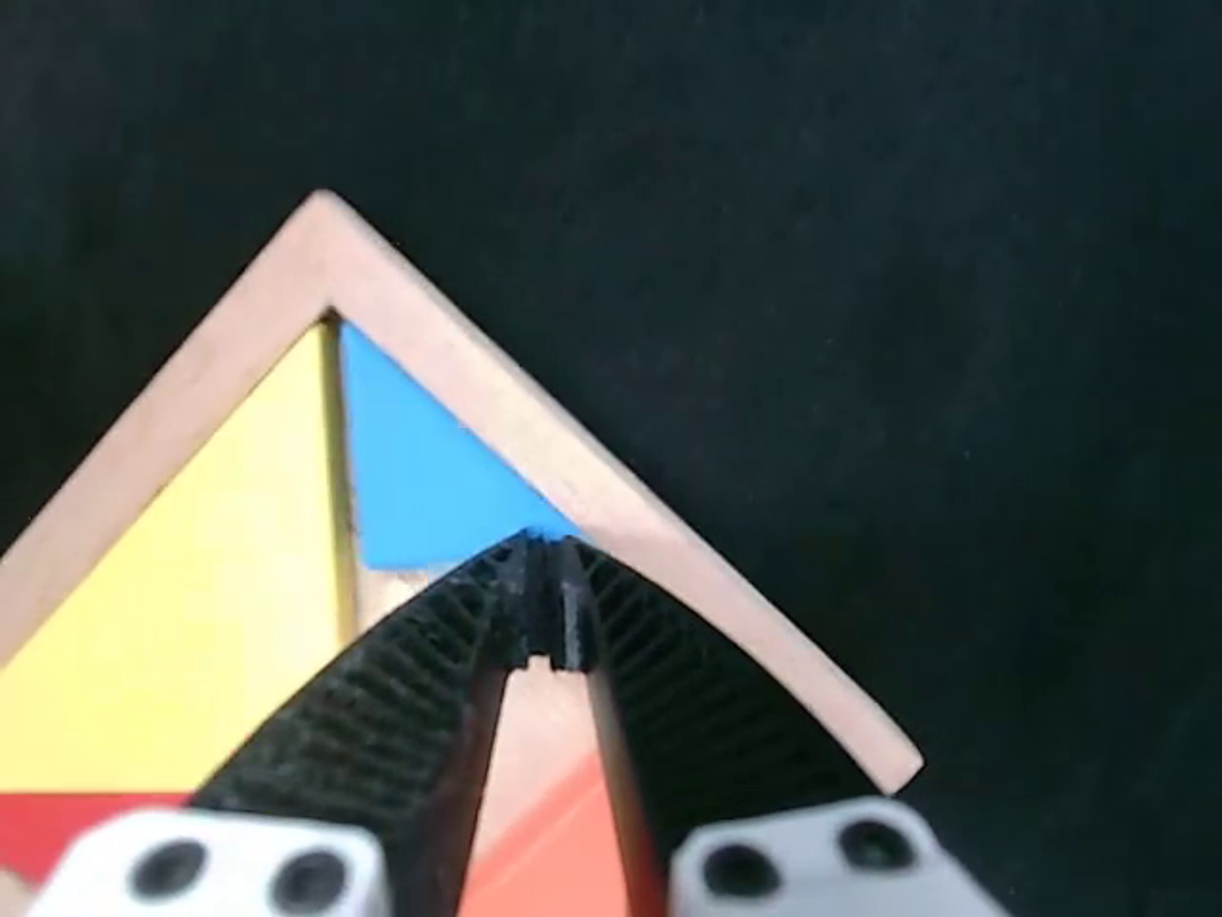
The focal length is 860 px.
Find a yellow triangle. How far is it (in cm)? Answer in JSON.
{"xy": [214, 606], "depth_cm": 12.9}
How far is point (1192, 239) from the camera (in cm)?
12.5
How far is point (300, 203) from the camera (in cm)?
12.5
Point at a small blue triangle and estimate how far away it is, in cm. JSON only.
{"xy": [440, 497], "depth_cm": 12.7}
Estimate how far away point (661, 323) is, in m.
0.125
